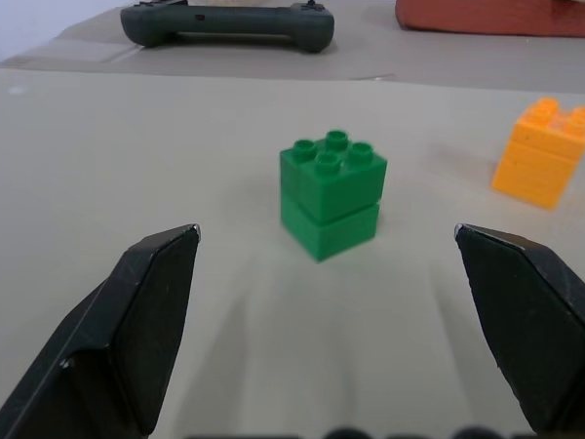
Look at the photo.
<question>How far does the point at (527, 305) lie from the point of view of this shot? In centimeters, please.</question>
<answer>7.3 centimeters</answer>
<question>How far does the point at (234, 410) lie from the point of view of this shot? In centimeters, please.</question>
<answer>11.2 centimeters</answer>
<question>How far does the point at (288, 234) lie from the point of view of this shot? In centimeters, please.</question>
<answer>17.5 centimeters</answer>
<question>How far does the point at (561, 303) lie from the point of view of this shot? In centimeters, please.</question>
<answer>6.5 centimeters</answer>
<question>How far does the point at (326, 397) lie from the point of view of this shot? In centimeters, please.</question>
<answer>11.4 centimeters</answer>
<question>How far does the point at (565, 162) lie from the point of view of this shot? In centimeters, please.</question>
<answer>17.6 centimeters</answer>
